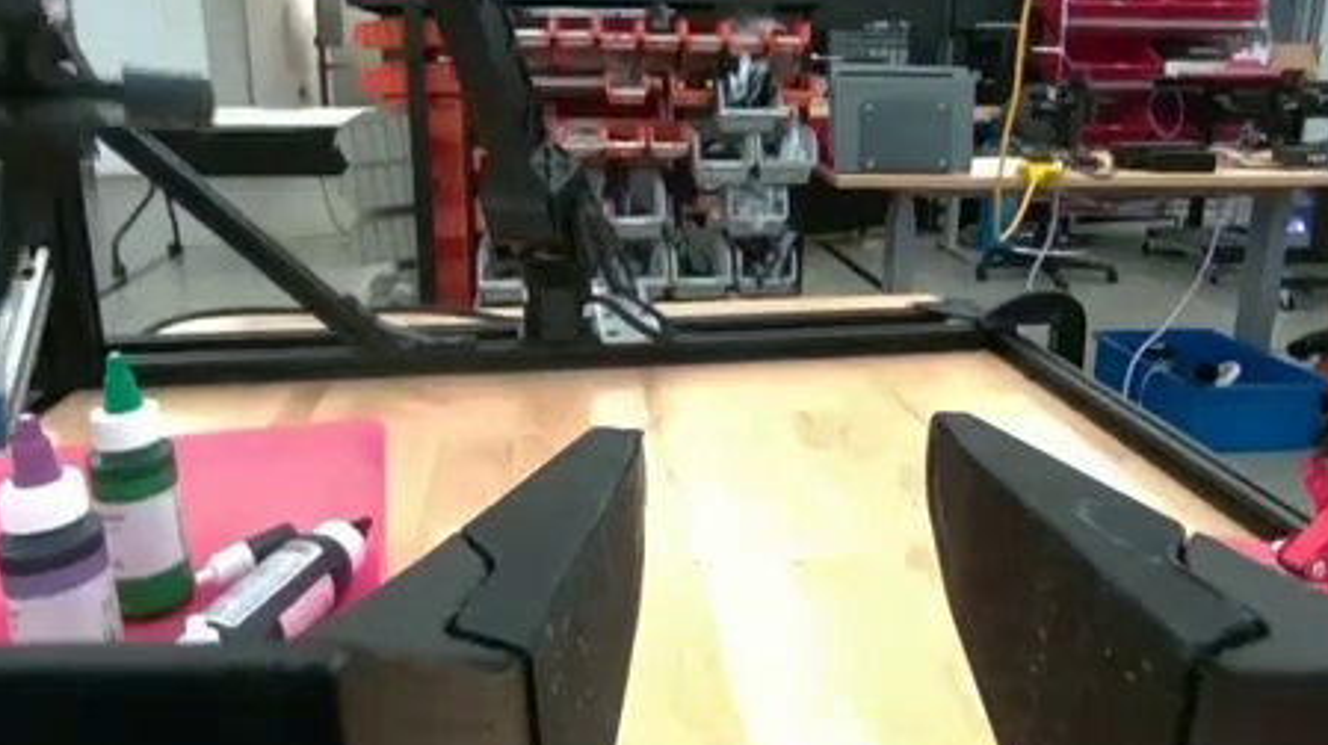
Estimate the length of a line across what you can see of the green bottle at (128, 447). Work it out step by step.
Physical span ≈ 12.0 cm
Edge pixels: (113, 352), (155, 615)
Span in pixels = √((155 - 113)² + (615 - 352)²) = 266 px
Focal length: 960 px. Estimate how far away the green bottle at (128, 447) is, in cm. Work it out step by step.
Depth = focal length · physical span / span in pixels = 960 · 12.0 / 266 = 43.3 cm
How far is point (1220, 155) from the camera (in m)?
2.602
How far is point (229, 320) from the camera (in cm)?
82.4
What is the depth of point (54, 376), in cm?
67.3
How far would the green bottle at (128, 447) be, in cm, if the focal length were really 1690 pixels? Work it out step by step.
Depth = focal length · physical span / span in pixels = 1690 · 12.0 / 266 = 76.2 cm
